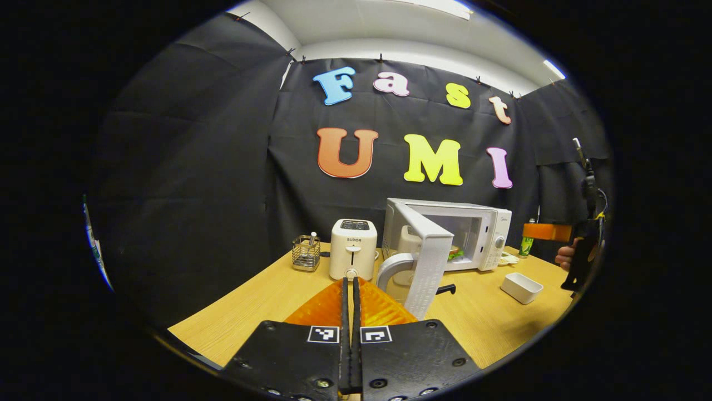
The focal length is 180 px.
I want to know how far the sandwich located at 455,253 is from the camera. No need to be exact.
48 centimetres

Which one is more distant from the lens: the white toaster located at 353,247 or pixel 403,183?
pixel 403,183

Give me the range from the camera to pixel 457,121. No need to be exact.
80 centimetres

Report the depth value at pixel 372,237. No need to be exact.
39 centimetres

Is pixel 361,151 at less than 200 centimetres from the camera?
yes

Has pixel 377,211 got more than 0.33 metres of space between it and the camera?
yes

